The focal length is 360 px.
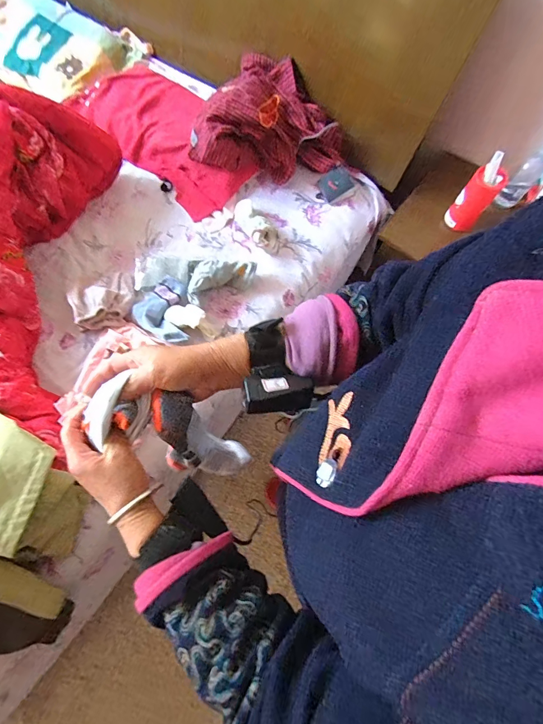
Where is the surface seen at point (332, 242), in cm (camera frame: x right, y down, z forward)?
(15.0, -30.8, 95.0)

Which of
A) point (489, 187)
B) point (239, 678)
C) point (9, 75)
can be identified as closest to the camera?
point (239, 678)

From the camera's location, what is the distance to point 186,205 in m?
0.95

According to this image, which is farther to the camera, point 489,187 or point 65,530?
point 489,187

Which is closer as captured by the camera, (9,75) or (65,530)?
(65,530)

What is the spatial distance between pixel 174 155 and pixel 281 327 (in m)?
0.82

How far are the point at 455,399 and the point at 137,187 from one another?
1033 millimetres

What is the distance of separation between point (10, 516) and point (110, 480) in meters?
0.40

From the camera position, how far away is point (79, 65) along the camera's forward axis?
3.231ft

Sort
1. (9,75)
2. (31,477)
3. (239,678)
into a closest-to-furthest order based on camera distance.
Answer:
1. (239,678)
2. (31,477)
3. (9,75)

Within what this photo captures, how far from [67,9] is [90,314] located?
98.7 cm

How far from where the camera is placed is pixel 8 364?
70.9 centimetres

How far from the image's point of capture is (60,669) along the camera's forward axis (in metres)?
1.00

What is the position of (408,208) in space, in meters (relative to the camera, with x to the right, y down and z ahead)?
(0.356, -0.411, 1.009)

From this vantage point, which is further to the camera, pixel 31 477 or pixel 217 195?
pixel 217 195

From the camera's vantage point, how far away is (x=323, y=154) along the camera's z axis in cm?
94.0

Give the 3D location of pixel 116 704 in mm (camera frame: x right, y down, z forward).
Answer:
(-454, 986, 999)

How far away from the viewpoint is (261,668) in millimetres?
269

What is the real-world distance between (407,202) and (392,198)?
0.134 feet

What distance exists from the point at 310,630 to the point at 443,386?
9.32 inches

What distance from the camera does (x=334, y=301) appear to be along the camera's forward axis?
0.37m

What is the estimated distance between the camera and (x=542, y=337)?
15.4cm

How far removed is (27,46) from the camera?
101.4 cm
